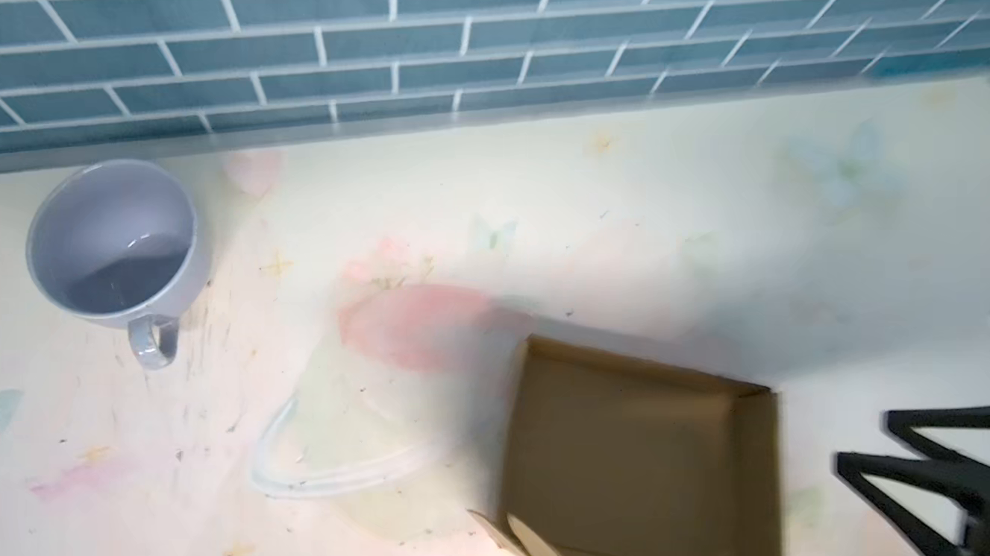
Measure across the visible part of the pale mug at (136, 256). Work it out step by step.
Real size ≈ 12.8 cm
Edges: (49, 194), (196, 298)
Apparent size = √((196 − 49)² + (298 − 194)²) = 180 px
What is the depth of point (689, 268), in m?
0.46
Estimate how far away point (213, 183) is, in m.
0.47
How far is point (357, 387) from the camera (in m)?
0.42
